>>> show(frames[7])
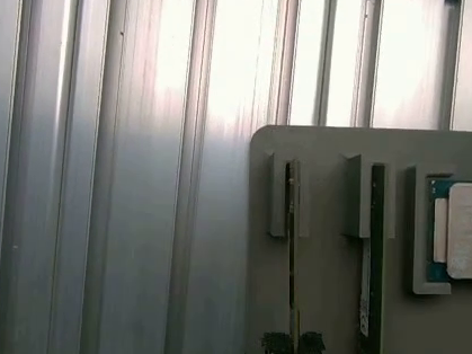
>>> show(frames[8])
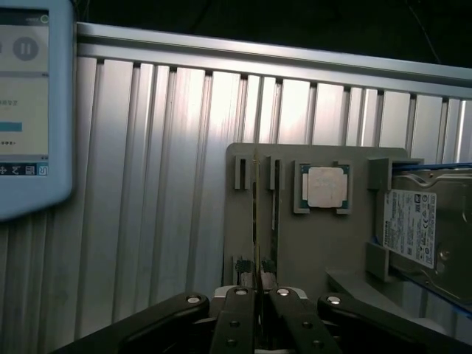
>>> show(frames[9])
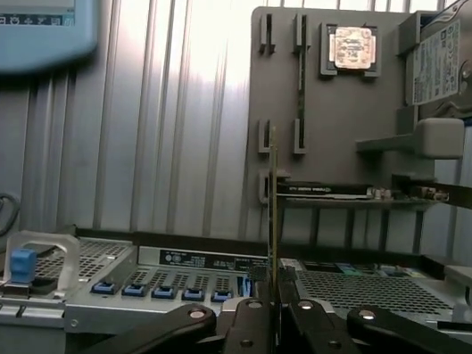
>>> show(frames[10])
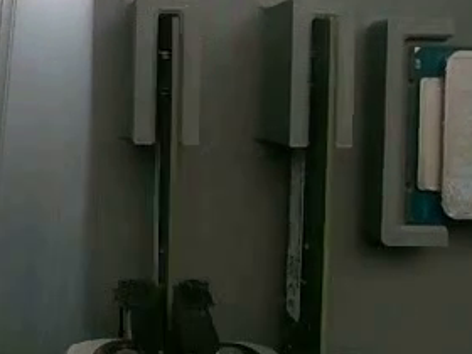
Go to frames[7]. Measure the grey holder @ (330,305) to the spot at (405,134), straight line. 8.6 centimetres.
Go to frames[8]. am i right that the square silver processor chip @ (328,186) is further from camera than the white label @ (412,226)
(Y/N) Y.
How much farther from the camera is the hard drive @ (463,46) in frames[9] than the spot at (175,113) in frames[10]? 11.8 centimetres.
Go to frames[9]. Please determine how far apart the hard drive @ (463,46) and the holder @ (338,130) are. 13.6 centimetres.
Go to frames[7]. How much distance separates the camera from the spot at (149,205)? 21.0 centimetres.
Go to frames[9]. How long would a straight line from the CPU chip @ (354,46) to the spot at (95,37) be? 26.1 centimetres.
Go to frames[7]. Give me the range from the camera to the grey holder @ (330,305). 19.6 centimetres.
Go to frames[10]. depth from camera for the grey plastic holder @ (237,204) 17.8 centimetres.
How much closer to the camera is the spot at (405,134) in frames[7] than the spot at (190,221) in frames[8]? 12.1 centimetres.
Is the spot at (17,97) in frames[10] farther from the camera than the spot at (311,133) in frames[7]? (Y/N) N.
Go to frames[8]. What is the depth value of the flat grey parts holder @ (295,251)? 31.9 centimetres.
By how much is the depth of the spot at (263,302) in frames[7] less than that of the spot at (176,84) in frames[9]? 17.9 centimetres.
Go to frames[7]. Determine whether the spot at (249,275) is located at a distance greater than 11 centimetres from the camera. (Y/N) Y.
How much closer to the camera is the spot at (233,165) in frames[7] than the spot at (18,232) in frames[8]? 10.6 centimetres.
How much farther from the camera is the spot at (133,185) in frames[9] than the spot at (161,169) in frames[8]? 5.9 centimetres.
